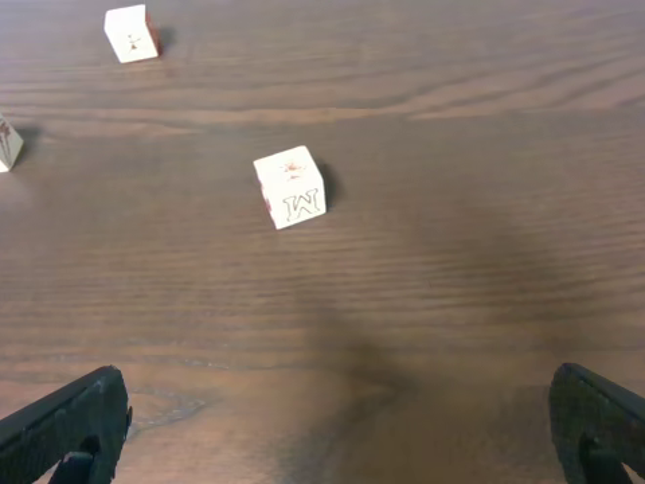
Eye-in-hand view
Between pixel (419, 374) and pixel (274, 254), which is nearer the lens?
Pixel (419, 374).

Between pixel (582, 70) and pixel (464, 266), which is nearer the lens?
Pixel (464, 266).

Between pixel (609, 326) and pixel (308, 106), which is nearer the lens?
Pixel (609, 326).

what is distance of pixel (53, 371) to the camera
Use centimeters.
Roughly 21.1 centimetres from the viewpoint.

